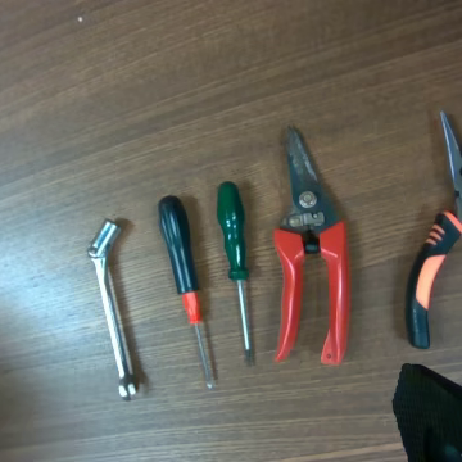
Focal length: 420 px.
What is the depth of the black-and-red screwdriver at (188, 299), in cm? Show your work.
Physical size ≈ 15.0 cm
Endpoints: (168, 196), (206, 386)
Size in the image = √((206 - 168)² + (386 - 196)²) = 194 px
Distance from the camera = focal length · physical size / size in the image = 420 · 15.0 / 194 = 32.5 cm
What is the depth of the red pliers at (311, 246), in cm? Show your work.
Physical size ≈ 4.8 cm
Endpoints: (275, 246), (345, 246)
Size in the image = 345 - 275 = 70 px
Distance from the camera = focal length · physical size / size in the image = 420 · 4.8 / 70 = 28.8 cm
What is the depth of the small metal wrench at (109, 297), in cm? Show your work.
Physical size ≈ 13.7 cm
Endpoints: (102, 226), (119, 394)
Size in the image = √((119 - 102)² + (394 - 226)²) = 169 px
Distance from the camera = focal length · physical size / size in the image = 420 · 13.7 / 169 = 34.0 cm
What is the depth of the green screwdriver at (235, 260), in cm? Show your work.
Physical size ≈ 13.8 cm
Endpoints: (226, 182), (249, 364)
Size in the image = √((249 - 226)² + (364 - 182)²) = 183 px
Distance from the camera = focal length · physical size / size in the image = 420 · 13.8 / 183 = 31.7 cm
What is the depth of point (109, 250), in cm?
35.2
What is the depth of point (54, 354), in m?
0.358
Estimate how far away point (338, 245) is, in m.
0.290
